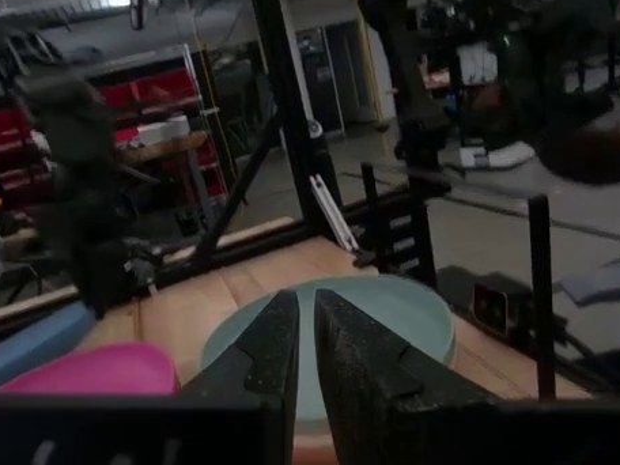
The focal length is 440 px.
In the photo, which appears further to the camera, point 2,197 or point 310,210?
point 2,197

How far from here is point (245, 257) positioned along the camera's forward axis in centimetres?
78.9

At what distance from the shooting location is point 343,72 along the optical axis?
194.41 inches

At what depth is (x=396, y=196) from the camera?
845mm

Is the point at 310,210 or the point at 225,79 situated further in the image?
the point at 225,79

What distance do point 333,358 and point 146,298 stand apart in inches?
26.90

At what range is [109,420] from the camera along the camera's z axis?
33mm

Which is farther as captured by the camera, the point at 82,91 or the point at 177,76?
the point at 177,76

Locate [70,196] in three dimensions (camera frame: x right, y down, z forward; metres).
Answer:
(-0.233, -0.035, 0.407)

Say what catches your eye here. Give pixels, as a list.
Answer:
- aqua plate (384, 321)

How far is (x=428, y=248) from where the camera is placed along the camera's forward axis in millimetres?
870

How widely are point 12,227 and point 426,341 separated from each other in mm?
2869

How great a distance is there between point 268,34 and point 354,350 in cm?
72.1

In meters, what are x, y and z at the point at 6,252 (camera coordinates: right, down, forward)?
(-1.759, 0.114, 2.387)

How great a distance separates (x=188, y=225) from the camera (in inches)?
120.53

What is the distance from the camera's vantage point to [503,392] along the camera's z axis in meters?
0.354

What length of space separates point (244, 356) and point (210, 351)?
30.2 cm

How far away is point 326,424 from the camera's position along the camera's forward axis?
0.262m
